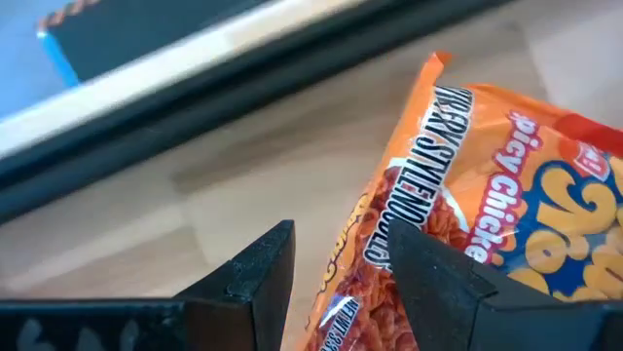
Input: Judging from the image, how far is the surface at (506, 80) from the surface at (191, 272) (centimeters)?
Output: 16.4cm
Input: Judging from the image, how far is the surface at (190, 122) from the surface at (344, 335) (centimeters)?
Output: 10.3cm
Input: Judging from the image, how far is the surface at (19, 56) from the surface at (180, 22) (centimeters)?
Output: 7.0cm
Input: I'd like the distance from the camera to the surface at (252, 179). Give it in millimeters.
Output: 138mm
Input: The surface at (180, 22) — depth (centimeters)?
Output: 13.2cm
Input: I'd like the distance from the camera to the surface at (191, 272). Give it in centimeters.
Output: 13.8cm
